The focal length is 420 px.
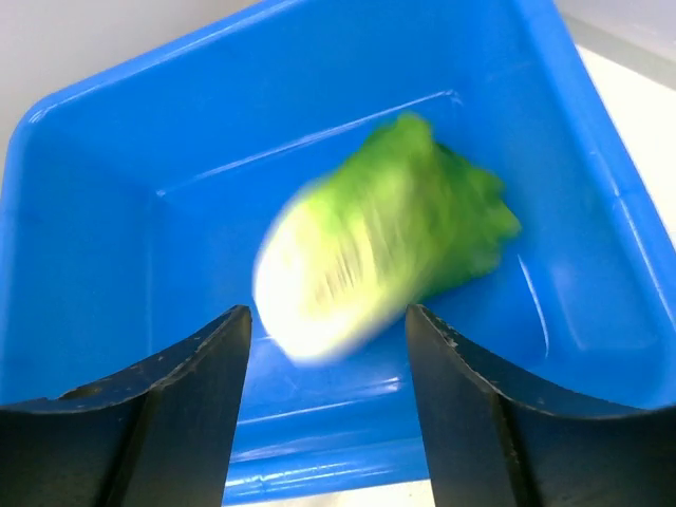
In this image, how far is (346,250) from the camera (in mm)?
239

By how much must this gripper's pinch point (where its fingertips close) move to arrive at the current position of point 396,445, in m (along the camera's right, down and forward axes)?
(0.030, 0.065, 0.037)

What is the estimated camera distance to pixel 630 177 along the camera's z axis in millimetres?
178

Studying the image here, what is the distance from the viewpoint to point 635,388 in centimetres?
17.0

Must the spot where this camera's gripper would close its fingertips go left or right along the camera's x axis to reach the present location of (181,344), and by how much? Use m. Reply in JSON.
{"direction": "left", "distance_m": 0.035}

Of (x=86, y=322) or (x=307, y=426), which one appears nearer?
(x=307, y=426)

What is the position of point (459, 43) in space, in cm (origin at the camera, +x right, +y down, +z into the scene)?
(8.9, -15.6, 30.1)

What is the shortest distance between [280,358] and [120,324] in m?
0.144

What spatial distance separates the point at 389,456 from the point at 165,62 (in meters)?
0.293

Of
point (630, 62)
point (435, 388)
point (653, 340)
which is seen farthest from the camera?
point (630, 62)

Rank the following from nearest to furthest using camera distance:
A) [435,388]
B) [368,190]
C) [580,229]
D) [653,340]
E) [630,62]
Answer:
[435,388]
[653,340]
[580,229]
[368,190]
[630,62]

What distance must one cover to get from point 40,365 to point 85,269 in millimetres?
83

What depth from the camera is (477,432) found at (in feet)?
0.255

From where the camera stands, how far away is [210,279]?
1.217ft

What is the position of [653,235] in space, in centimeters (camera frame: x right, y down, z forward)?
(13.1, -0.9, 17.0)

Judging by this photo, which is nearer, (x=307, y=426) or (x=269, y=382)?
(x=307, y=426)

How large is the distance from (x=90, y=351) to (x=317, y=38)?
0.962 feet

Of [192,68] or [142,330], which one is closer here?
[192,68]

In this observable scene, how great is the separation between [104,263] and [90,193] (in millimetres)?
63

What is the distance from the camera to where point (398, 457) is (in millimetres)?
183

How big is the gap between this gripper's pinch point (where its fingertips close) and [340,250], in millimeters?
93

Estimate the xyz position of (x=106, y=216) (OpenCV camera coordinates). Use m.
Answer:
(-0.208, -0.037, 0.368)

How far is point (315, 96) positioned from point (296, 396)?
24.2 centimetres

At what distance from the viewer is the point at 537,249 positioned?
27.0 centimetres

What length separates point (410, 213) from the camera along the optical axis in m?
0.251

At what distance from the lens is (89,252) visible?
34.4 cm

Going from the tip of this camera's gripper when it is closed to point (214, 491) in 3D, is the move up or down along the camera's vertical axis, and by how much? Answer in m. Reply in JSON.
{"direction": "down", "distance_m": 0.040}
